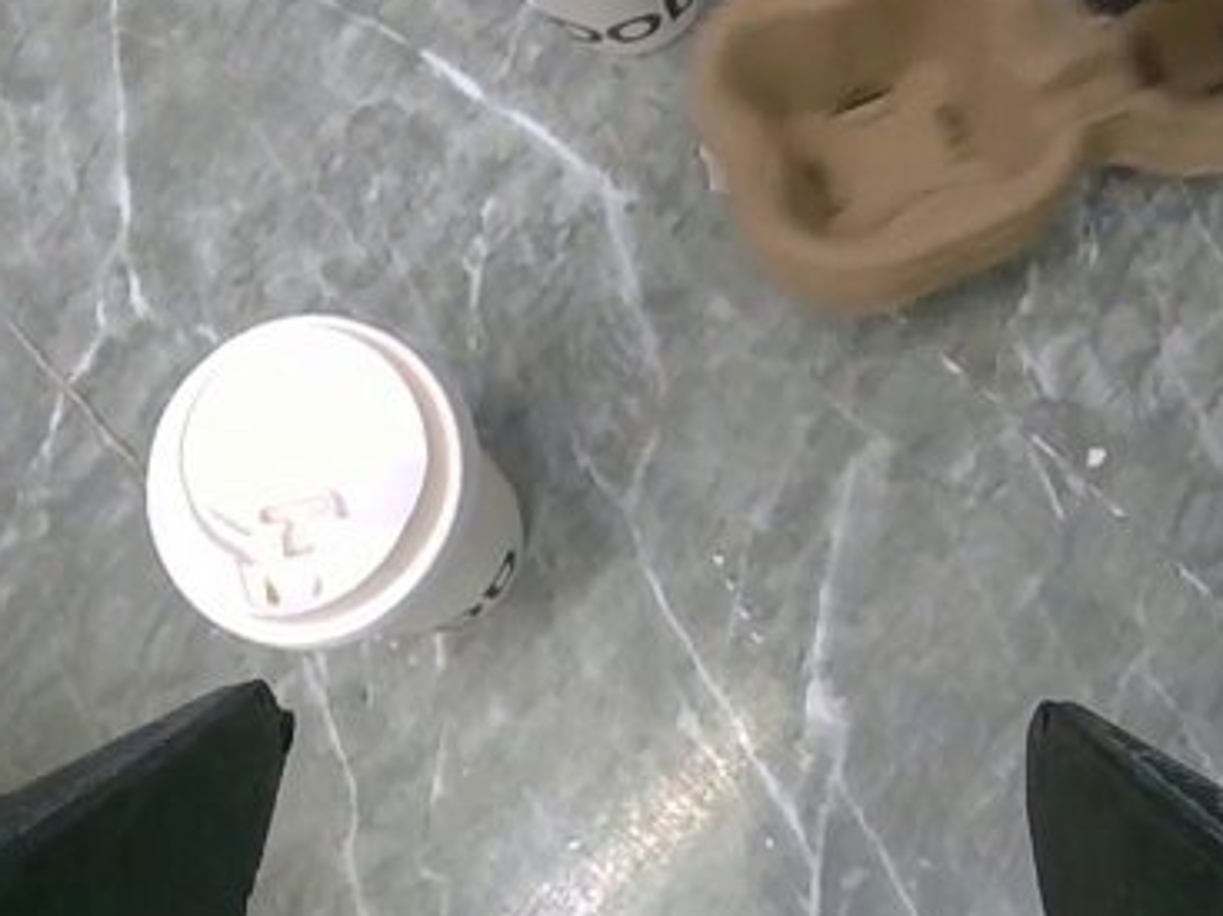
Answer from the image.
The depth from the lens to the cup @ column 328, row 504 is 33.6cm.
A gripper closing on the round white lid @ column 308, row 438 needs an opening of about 6.6cm.
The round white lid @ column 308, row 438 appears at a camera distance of 33.9cm.
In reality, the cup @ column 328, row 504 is 9.1cm wide.
